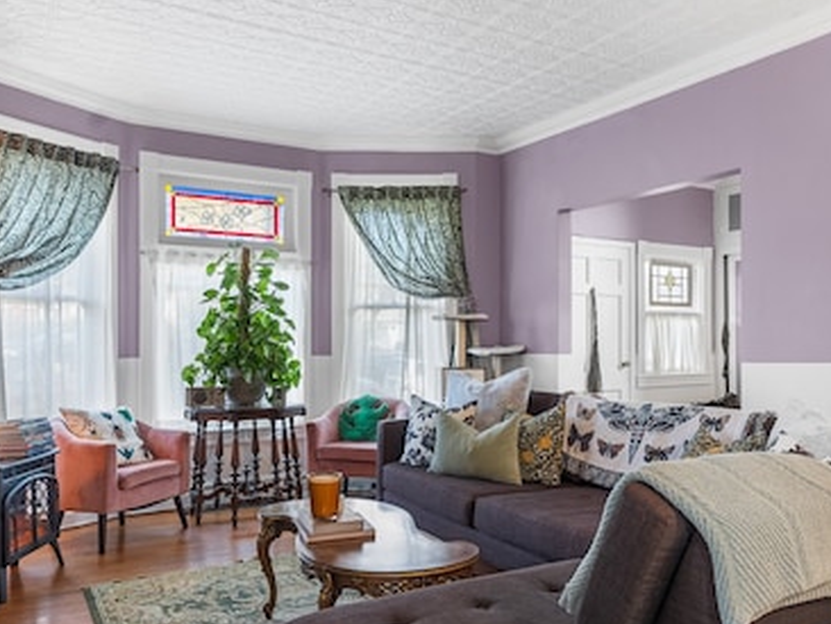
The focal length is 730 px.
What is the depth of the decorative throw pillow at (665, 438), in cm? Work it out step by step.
Opposite edges: (633, 461), (705, 410)
Physical span ≈ 41.2 cm
Span in pixels = √((705 - 633)² + (461 - 410)²) = 88 px
Depth = focal length × physical span / span in pixels = 730 × 41.2 / 88 = 341.8 cm
